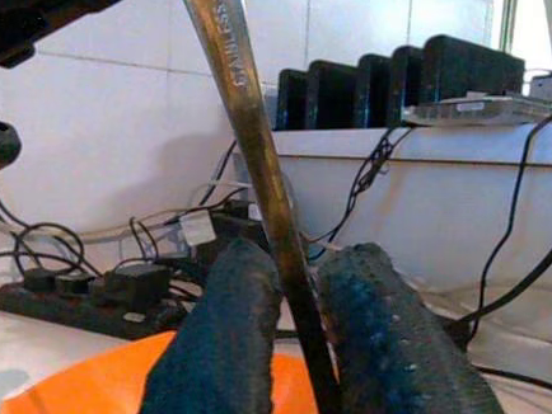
Question: What's the camera depth reading for the surface at x=110, y=310 (cm)? A rough figure will do. Format: JSON
Answer: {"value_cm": 54}

Question: Estimate how far from the lens the surface at x=480, y=282 is. Use cm. A rough figure will do. Format: JSON
Answer: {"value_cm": 49}

Question: Report the point-to-point distance between the surface at x=324, y=367 and the surface at x=124, y=212. Use cm. A rough figure will do. Format: JSON
Answer: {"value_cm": 74}

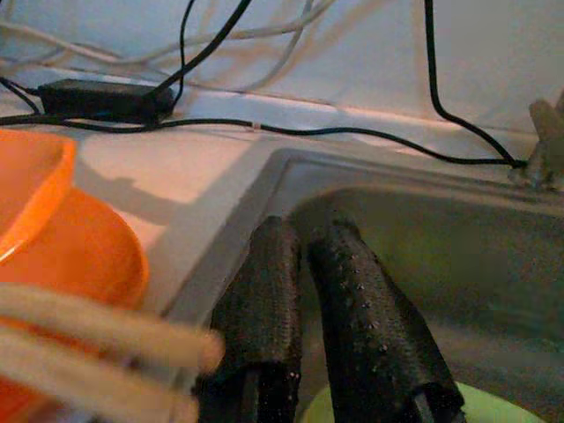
Question: What's the camera depth reading for the surface at x=554, y=404 (cm)? A rough figure will do. Format: JSON
Answer: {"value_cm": 33}

Question: Estimate how far from the lens the surface at x=535, y=343 is. Use cm. A rough figure will do. Format: JSON
Answer: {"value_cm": 36}

Question: Report the point-to-point distance between the surface at x=201, y=30 and the surface at x=182, y=229. Use cm. A rough figure will do. Format: JSON
Answer: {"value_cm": 25}

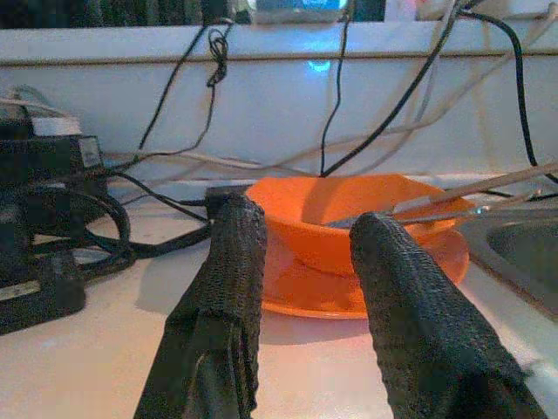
Question: What's the camera depth reading for the surface at x=389, y=160 (cm)? A rough figure will do. Format: JSON
Answer: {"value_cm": 50}

Question: Estimate how far from the lens the surface at x=219, y=140 is. Use cm. A rough figure will do. Format: JSON
Answer: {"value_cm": 48}

Question: Report the point-to-point distance between the surface at x=6, y=219 and the surface at x=419, y=75. Use cm. A rough figure will do. Format: JSON
Answer: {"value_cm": 41}

